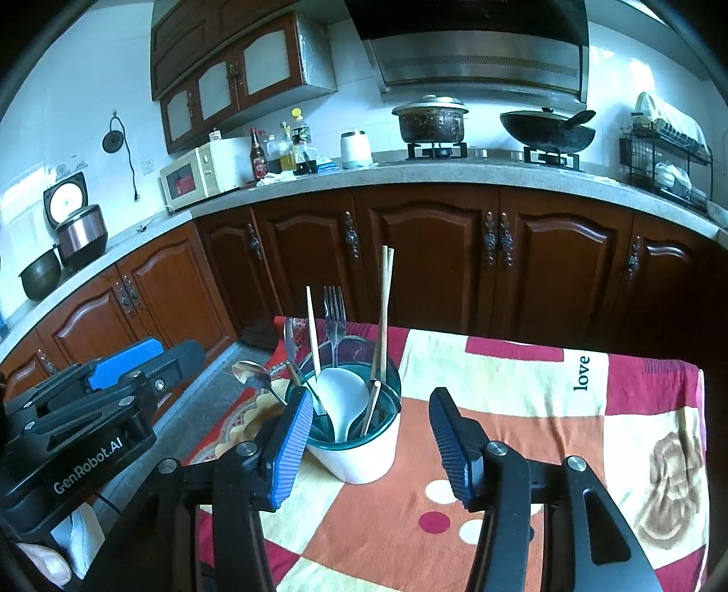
> Is it more than 7 inches from the camera to the spot at pixel x=376, y=480?
(1) Yes (2) No
(1)
> does the spot at pixel x=266, y=148 sit closer to the lens than the spot at pixel x=416, y=253 does
(1) Yes (2) No
(2)
> whats closer to the camera the spot at pixel x=543, y=358 or the spot at pixel x=251, y=352
(1) the spot at pixel x=543, y=358 (2) the spot at pixel x=251, y=352
(1)
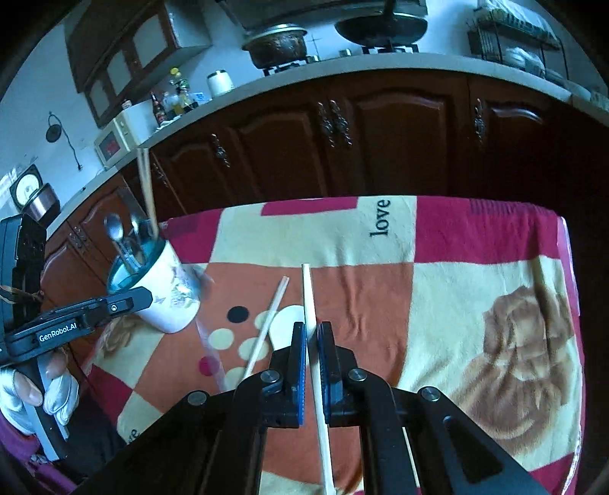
> Is it more than 60 inches from the camera to the spot at pixel x=268, y=143?
(1) Yes (2) No
(2)
> does the spot at pixel x=254, y=149 sit closer to the lens than the spot at pixel x=297, y=336 does
(1) No (2) Yes
(1)
> whats closer to the camera the spot at pixel x=310, y=82 or the spot at pixel x=146, y=421
(1) the spot at pixel x=146, y=421 (2) the spot at pixel x=310, y=82
(1)
